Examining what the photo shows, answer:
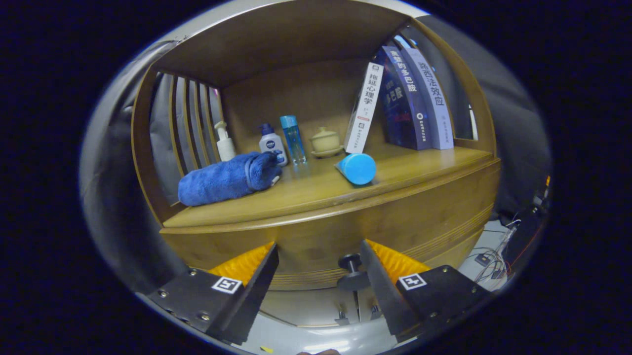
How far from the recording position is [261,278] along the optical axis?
0.287 ft

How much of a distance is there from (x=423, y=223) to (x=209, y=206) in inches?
11.05

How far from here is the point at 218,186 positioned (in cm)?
19.3

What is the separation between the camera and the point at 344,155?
1.155ft

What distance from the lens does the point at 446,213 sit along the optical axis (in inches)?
5.50

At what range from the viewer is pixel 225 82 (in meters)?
0.35

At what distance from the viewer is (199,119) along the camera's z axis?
0.28m

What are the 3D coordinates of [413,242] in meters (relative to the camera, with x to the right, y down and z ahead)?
(0.105, 0.075, 0.148)

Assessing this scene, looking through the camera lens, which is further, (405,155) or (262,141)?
(262,141)

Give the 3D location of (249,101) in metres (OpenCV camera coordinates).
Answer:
(-0.220, -0.294, 0.406)

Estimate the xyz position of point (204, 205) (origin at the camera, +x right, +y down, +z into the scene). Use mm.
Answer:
(-182, 39, 205)

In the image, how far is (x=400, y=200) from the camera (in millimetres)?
132

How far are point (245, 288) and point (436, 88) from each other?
0.37 m

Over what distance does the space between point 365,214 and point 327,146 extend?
0.27 m

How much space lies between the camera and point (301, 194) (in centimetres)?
17.1

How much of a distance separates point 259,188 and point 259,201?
0.130 feet

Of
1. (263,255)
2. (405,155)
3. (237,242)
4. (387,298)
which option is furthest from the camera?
(405,155)

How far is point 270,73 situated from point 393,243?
58.0cm

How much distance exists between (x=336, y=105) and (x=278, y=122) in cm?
18.4

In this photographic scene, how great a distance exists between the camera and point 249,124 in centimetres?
43.1

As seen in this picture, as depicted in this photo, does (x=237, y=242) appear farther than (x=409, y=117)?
No

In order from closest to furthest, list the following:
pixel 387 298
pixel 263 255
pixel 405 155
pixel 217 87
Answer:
pixel 387 298, pixel 263 255, pixel 405 155, pixel 217 87
